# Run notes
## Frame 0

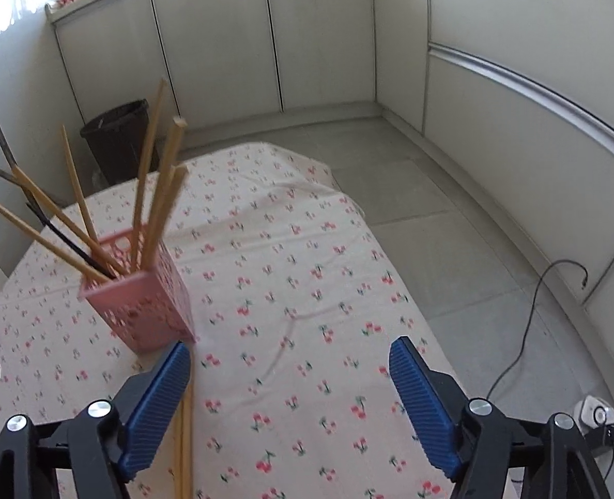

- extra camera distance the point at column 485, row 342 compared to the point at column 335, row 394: 29 centimeters
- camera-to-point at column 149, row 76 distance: 96 centimeters
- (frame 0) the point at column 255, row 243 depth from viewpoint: 38 centimeters
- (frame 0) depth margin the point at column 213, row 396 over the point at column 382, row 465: 5 centimeters
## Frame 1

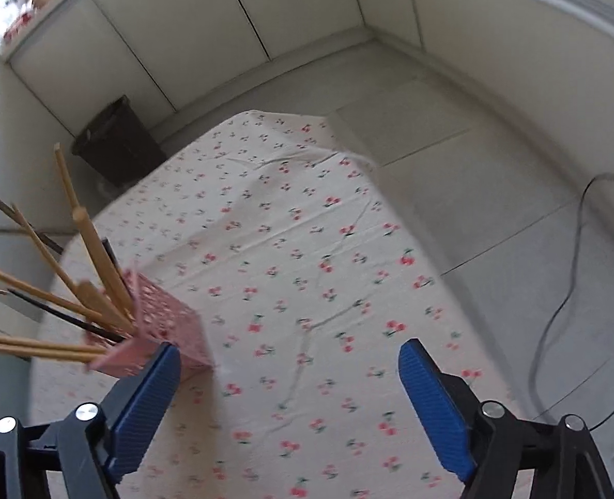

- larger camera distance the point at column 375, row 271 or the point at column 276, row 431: the point at column 375, row 271
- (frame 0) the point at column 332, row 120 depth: 129 centimeters
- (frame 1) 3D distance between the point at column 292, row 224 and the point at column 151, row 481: 32 centimeters
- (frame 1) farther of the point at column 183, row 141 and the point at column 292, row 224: the point at column 183, row 141
